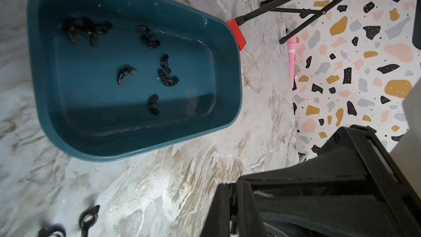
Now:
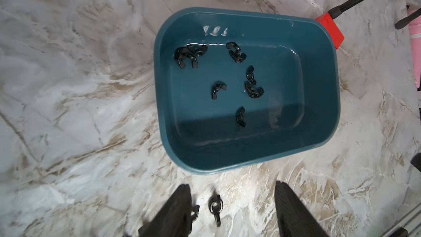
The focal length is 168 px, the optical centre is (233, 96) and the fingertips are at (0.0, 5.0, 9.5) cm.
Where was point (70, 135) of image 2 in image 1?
out of view
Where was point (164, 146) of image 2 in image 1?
[47, 135]
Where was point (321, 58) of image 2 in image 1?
[229, 55]
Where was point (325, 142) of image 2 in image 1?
[230, 124]
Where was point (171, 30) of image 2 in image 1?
out of view
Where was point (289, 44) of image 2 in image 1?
[203, 39]
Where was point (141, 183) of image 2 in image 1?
out of view
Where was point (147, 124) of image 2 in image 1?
[10, 112]
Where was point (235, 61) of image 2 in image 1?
[147, 46]
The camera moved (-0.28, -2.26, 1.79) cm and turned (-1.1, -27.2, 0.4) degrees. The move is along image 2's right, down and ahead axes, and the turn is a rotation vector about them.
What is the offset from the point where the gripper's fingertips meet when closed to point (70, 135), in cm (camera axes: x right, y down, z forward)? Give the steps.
Match in image 1: out of view, so can't triangulate
Depth ≈ 18.4 cm
Right of the camera ≈ -17.9 cm
Down from the camera ≈ 4.0 cm
From the fingertips = (right, down, depth) - fingertips = (-17.9, 4.0, 18.4) - (0.0, 5.0, 9.5) = (-17.9, -1.0, 8.9) cm
Would closing now pinch that exact spot? no
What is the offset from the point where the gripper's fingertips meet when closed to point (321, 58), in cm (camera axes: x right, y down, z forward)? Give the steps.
Match in image 1: (229, 55)
Lens distortion: small, but non-square pixels can throw off triangulation
Depth ≈ 24.7 cm
Right of the camera ≈ 12.9 cm
Down from the camera ≈ -5.3 cm
From the fingertips = (right, down, depth) - fingertips = (12.9, -5.3, 24.7) - (0.0, 5.0, 9.5) = (12.9, -10.3, 15.2) cm
Would closing now pinch that exact spot? no
